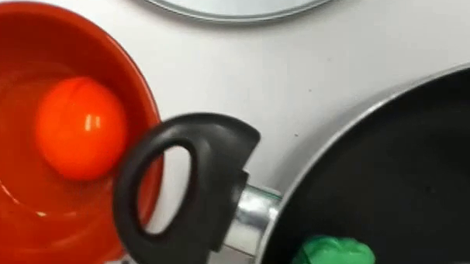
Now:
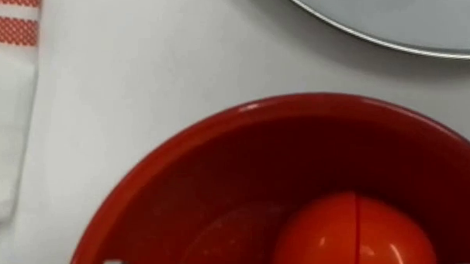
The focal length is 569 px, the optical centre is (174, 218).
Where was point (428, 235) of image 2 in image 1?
[125, 112]
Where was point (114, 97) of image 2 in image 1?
out of view
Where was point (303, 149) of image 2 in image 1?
[55, 39]
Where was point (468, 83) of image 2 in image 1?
[197, 30]
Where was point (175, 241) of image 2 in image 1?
out of view
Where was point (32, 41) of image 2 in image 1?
out of view
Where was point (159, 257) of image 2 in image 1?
out of view
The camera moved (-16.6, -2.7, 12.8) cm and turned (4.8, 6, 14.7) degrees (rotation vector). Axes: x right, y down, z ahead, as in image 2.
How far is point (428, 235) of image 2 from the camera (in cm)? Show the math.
Same point in image 1: (125, 112)
Lens distortion: small
Without the rotation = (125, 112) rotated by (-4.8, -6, -14.7) degrees = (46, 182)
Disparity in x = 46 - 428 = -382 px
Pixels from centre = 46 - 174 = -128 px
Depth = (focal length * move right - pixels from centre * move ahead) / disparity = (569 * (-16.6) - (-128) * 12.8) / (-382) = (-9445.4 - (-1638.4)) / (-382) = -7807 / (-382) = 20.4 cm
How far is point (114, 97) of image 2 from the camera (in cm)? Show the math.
Same point in image 1: out of view, so can't triangulate
Depth ≈ 23.0 cm
